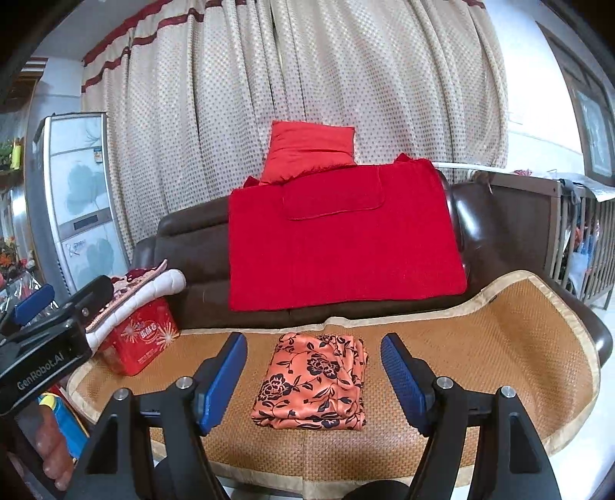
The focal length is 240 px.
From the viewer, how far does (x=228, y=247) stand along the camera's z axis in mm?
921

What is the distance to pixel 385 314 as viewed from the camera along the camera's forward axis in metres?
0.78

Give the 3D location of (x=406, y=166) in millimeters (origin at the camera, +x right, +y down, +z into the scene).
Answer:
(383, -411, 827)

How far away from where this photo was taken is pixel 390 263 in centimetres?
78.4

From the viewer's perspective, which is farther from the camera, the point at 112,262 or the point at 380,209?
the point at 112,262

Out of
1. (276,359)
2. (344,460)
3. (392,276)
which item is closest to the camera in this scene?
(344,460)

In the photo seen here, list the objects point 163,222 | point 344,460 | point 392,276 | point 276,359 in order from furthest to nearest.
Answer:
1. point 163,222
2. point 392,276
3. point 276,359
4. point 344,460

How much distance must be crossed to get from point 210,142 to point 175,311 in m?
0.83

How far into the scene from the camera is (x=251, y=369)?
1.895 feet

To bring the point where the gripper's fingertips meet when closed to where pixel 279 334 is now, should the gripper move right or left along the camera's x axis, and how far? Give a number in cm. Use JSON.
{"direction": "left", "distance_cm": 10.1}

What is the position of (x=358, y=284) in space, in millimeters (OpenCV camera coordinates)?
(165, 52, 797)

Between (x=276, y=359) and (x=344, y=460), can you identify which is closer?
(x=344, y=460)

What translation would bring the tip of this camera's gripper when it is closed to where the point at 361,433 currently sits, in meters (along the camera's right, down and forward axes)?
(0.095, 0.269, 0.226)

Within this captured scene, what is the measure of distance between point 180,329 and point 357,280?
74.4cm

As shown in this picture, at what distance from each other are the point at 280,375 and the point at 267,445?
15.7 cm

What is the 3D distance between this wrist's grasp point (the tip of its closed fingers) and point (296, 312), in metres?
0.71

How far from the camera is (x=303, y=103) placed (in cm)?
97.3

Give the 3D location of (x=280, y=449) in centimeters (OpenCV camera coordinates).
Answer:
(-5.8, 34.7, 35.6)

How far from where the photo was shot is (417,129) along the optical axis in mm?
932

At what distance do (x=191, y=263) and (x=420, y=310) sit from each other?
0.94 meters

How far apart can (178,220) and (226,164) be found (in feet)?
1.20

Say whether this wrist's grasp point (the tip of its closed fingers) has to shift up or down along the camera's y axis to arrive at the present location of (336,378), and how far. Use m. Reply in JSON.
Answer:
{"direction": "down", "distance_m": 0.179}

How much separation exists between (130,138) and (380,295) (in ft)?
5.22

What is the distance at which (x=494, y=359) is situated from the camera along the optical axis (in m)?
0.42

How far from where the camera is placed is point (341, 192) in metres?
0.86

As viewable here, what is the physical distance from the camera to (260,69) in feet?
2.76

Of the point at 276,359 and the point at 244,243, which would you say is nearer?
the point at 276,359
